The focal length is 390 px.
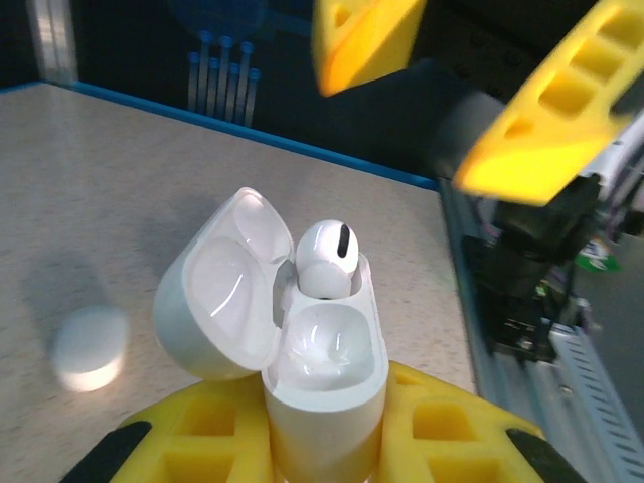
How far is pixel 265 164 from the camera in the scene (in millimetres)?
595

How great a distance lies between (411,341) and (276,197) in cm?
26.2

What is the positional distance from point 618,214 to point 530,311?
0.392 m

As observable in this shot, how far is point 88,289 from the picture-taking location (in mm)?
322

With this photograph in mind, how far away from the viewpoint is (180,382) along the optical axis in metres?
0.272

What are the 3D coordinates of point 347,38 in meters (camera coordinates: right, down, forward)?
(0.007, -0.056, 0.109)

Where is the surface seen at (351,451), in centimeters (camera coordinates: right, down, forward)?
(0.5, 3.3, 6.2)

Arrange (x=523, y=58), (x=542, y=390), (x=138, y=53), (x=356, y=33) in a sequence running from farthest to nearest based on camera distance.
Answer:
(x=138, y=53) > (x=542, y=390) > (x=523, y=58) > (x=356, y=33)

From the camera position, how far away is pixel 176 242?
39.8cm

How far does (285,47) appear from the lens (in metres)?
0.649

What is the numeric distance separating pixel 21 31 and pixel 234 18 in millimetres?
357

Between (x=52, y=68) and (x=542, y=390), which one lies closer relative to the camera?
(x=542, y=390)

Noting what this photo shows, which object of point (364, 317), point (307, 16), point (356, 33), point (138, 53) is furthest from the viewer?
point (138, 53)

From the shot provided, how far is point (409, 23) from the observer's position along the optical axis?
0.138 meters

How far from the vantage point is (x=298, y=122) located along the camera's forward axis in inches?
27.99

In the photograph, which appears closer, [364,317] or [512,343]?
[364,317]

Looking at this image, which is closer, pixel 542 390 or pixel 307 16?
pixel 542 390

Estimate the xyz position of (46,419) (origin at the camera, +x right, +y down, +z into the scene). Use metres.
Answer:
(-0.165, 0.107, 0.233)

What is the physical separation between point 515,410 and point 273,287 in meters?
0.317

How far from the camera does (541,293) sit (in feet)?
1.499

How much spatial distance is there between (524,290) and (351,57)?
374mm

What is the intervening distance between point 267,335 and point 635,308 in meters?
0.589

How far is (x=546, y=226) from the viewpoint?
0.352 metres
